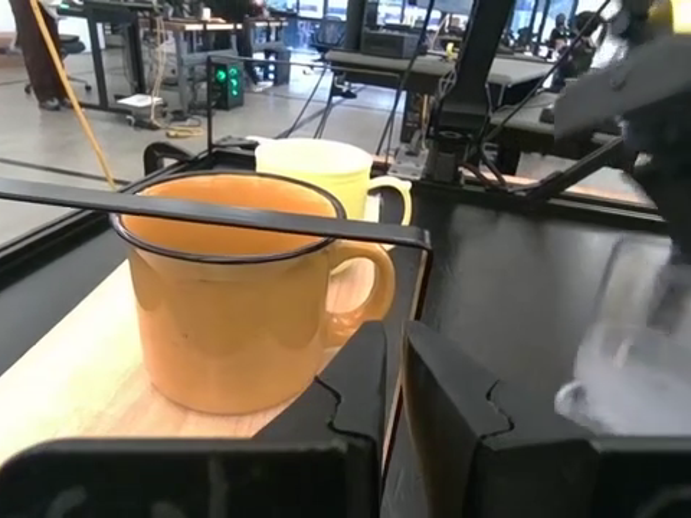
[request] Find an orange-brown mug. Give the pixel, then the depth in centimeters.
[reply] 232,301, 20 cm
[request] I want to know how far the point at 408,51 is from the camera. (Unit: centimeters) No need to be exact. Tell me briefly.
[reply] The z-distance from the camera to the point at 408,51 is 108 cm.
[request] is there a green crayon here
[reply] No.
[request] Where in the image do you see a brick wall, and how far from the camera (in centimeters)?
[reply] I don't see a brick wall.
